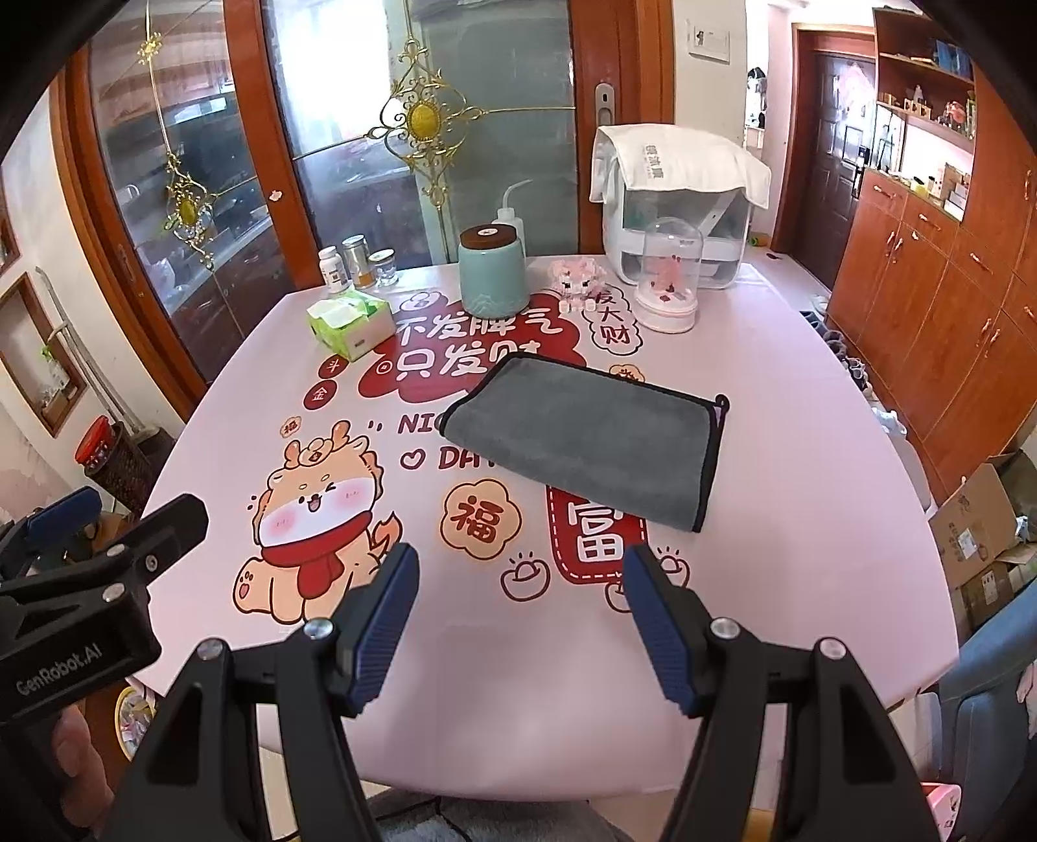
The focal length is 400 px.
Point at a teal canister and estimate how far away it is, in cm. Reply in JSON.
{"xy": [491, 261], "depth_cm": 54.1}
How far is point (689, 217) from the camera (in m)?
0.554
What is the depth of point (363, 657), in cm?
7.2
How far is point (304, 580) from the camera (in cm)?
35.4
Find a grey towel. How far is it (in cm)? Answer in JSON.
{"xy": [639, 448], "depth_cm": 41.9}
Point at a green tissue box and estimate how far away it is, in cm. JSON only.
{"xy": [350, 322], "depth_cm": 54.8}
